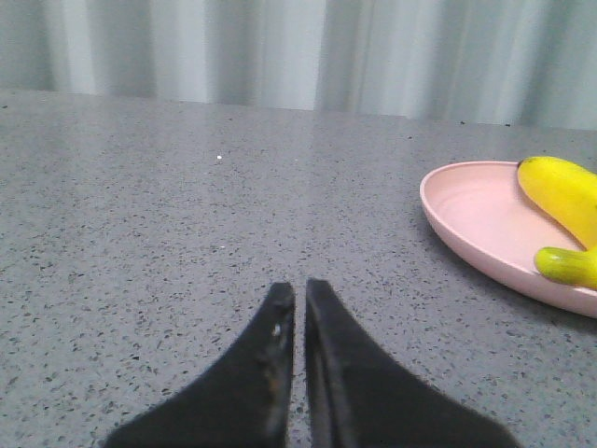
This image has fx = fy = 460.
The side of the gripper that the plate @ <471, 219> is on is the right.
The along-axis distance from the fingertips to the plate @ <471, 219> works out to 22 centimetres.
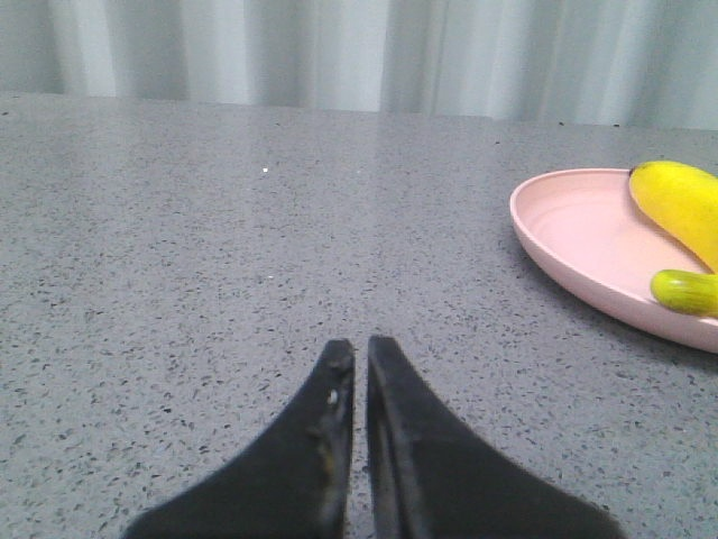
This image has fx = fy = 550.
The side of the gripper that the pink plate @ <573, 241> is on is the right.
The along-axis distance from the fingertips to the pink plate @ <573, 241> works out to 22 centimetres.
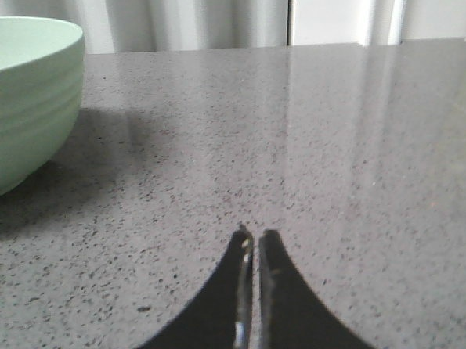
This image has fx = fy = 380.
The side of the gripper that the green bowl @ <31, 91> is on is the left.
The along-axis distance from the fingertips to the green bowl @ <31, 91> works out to 11 centimetres.
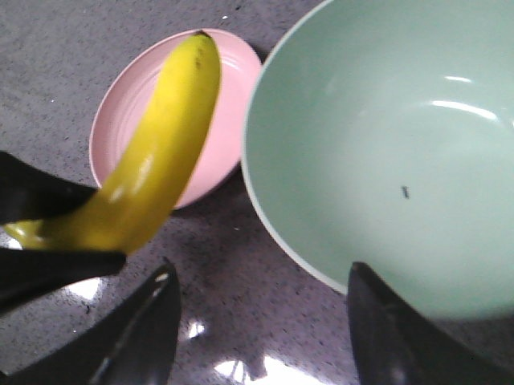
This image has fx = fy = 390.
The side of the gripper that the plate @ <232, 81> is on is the left.
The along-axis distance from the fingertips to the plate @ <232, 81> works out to 30 centimetres.
